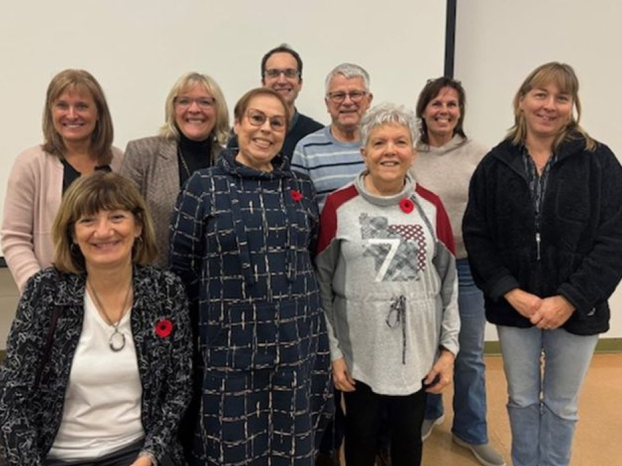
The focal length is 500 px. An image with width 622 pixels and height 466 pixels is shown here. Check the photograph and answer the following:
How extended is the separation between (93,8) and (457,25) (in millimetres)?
1992

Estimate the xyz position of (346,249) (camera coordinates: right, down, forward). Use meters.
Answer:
(0.11, 0.05, 1.56)

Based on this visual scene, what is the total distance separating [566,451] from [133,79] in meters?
2.59

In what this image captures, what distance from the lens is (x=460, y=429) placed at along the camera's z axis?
2.33 metres

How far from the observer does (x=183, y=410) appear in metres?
1.43

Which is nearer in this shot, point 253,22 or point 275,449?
point 275,449

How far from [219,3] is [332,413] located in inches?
83.7

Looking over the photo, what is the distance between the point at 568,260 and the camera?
1615 millimetres

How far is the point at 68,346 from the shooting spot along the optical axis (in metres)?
1.30

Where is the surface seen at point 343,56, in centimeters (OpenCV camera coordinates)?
(18, -97, 275)

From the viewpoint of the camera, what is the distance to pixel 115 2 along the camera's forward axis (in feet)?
8.47

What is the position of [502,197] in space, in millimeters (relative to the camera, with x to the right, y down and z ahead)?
(640, -118, 1674)

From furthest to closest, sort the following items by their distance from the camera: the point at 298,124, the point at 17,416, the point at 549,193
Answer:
the point at 298,124 → the point at 549,193 → the point at 17,416

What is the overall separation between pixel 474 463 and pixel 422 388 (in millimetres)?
868

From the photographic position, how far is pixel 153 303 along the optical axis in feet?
4.55

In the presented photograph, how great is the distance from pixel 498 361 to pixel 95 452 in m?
2.64

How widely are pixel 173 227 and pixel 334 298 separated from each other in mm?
564

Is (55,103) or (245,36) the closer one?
(55,103)

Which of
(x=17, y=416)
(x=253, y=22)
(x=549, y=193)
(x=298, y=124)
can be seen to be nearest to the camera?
(x=17, y=416)

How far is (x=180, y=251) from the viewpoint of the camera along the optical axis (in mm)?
1469

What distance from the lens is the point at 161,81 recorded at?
106 inches

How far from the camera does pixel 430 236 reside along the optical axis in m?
1.58

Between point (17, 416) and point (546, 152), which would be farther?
point (546, 152)
